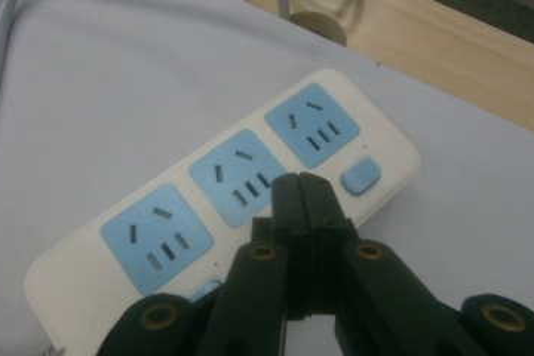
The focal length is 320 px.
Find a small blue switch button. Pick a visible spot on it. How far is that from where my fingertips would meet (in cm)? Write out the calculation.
Where the fingertips would meet: at (294, 196), depth ~ 11.2 cm
Small blue switch button: at (361, 177), depth ~ 14.2 cm
Ahead = object depth - fingertip depth = 14.2 - 11.2 = 3.0 cm
Right of the fingertips ~ 3.2 cm
Down from the fingertips ~ -0.7 cm
Straight-line distance = sqrt(ahead**2 + right**2 + down**2) = sqrt(3.0**2 + 3.2**2 + (-0.7)**2) = 4.4 cm
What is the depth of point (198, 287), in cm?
12.4
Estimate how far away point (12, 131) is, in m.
0.168
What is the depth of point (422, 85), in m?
0.200
